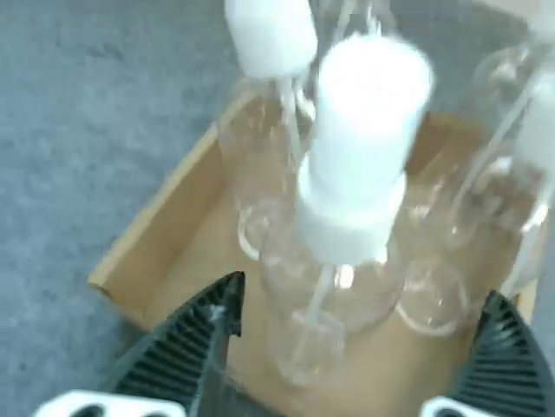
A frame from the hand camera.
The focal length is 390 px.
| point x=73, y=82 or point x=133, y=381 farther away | point x=73, y=82 |
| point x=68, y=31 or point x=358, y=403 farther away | point x=68, y=31 |
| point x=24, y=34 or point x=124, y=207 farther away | point x=24, y=34 |
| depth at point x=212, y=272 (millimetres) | 194 |
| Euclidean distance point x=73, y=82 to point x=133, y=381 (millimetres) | 245 |
